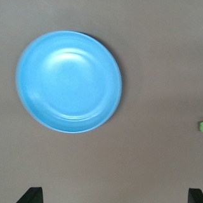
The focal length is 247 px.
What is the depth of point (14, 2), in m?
0.453
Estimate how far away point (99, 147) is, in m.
0.539
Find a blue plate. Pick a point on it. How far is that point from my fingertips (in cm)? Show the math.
Where the fingertips would meet: at (115, 202), depth ≈ 16.4 cm
Blue plate: at (70, 81), depth ≈ 49.0 cm
Forward = object depth − fingertip depth = 49.0 − 16.4 = 32.6 cm
Right of the fingertips ≈ -11.1 cm
Down from the fingertips ≈ -11.8 cm
Distance = √(forward² + right² + down²) = √(32.6² + (-11.1)² + (-11.8)²) = 36.4 cm
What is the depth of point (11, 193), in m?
0.582
